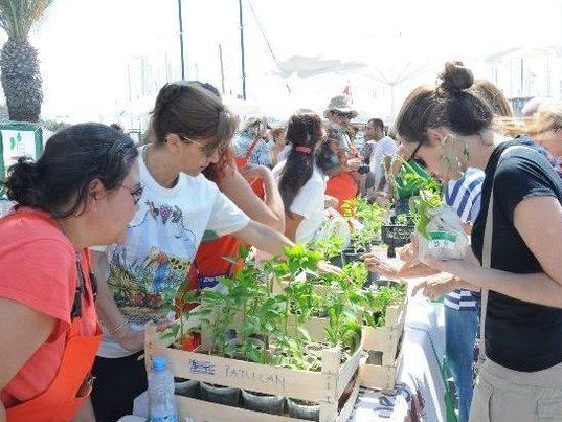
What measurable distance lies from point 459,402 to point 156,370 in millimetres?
1794

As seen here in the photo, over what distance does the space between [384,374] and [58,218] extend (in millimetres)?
1083

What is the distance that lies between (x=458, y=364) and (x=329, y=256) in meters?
1.10

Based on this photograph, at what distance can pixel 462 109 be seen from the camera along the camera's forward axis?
5.65 ft

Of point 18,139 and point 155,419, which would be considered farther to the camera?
point 18,139

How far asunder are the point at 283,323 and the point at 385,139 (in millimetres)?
6262

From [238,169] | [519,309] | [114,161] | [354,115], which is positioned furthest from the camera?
[354,115]

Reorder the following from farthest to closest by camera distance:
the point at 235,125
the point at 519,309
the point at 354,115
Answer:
the point at 354,115 → the point at 235,125 → the point at 519,309

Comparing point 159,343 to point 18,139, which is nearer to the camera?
point 159,343

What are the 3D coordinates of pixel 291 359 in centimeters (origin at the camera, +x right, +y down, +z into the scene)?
(3, 43, 157)

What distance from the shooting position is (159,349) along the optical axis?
62.6 inches

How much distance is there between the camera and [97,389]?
192cm

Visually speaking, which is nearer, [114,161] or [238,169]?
[114,161]

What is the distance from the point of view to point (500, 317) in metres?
1.66

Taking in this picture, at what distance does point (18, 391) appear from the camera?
1.22 metres

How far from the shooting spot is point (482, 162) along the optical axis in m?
1.72

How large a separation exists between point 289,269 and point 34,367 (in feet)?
2.42

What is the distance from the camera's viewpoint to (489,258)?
5.33 ft

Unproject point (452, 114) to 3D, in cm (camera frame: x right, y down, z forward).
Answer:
(55, -31, 173)

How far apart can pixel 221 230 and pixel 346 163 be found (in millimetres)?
2526

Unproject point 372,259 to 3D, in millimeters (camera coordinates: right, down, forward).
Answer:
(381, 201, 2274)

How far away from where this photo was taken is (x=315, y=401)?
1.42 metres

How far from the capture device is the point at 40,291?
1.10 m
